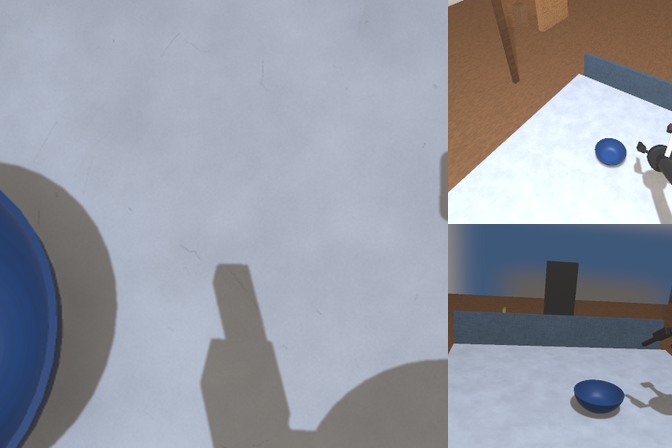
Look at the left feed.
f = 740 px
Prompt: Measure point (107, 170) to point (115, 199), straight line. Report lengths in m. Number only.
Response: 0.014

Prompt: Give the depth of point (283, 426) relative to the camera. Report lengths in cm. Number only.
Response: 28.3

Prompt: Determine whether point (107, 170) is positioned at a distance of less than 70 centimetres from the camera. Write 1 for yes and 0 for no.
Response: 1

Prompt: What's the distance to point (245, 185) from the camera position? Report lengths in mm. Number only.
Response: 313

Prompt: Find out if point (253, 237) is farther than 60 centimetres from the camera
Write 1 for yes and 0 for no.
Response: 0

